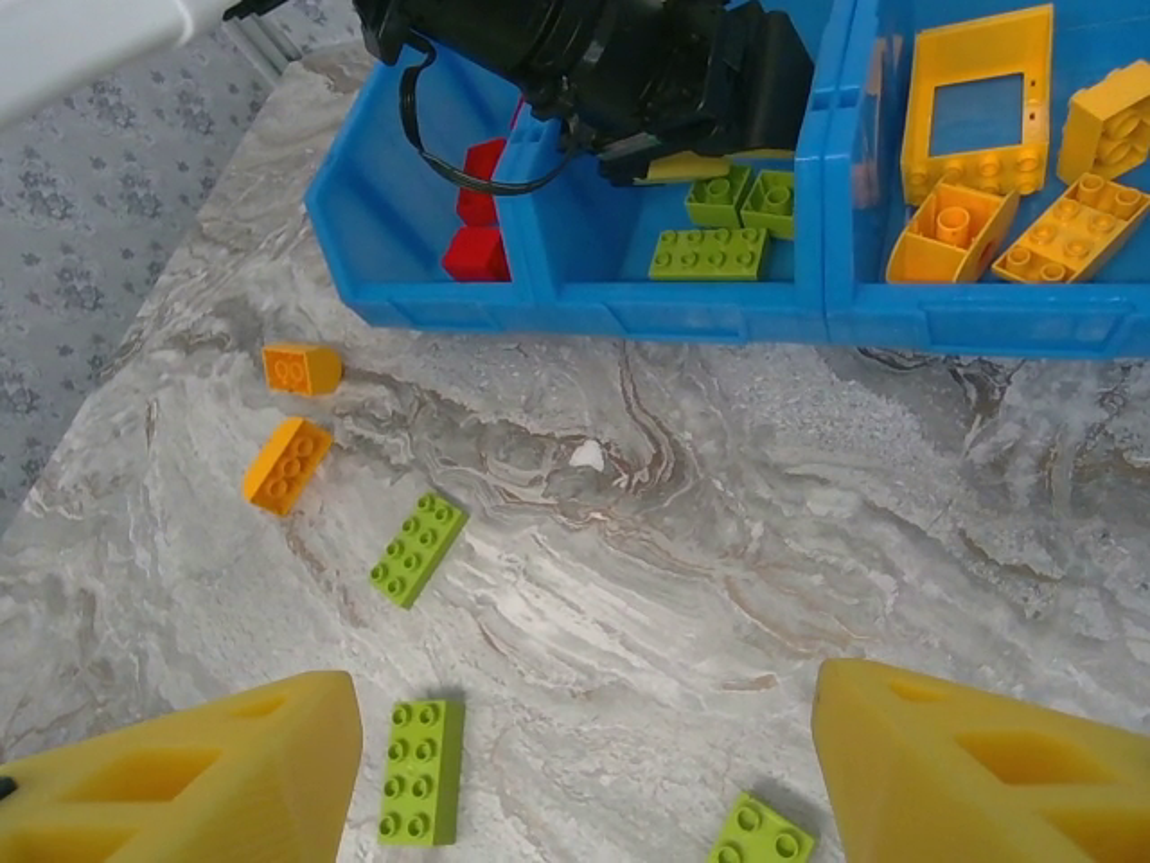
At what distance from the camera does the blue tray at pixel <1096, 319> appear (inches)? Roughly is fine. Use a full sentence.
From where the picture was taken, the blue tray at pixel <1096, 319> is about 11 inches away.
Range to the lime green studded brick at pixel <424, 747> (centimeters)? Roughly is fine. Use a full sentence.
The lime green studded brick at pixel <424, 747> lies at roughly 34 centimeters from the camera.
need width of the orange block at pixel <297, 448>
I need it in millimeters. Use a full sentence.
The real-world width of the orange block at pixel <297, 448> is close to 35 millimeters.
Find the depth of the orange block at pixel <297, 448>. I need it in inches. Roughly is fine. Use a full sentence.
The depth of the orange block at pixel <297, 448> is 18 inches.
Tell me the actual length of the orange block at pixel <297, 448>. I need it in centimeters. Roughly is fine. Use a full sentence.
The maximum extent of the orange block at pixel <297, 448> is roughly 6 centimeters.
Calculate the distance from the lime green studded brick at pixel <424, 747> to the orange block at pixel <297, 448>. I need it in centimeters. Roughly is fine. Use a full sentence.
As the crow flies, the lime green studded brick at pixel <424, 747> to the orange block at pixel <297, 448> is 22 centimeters.
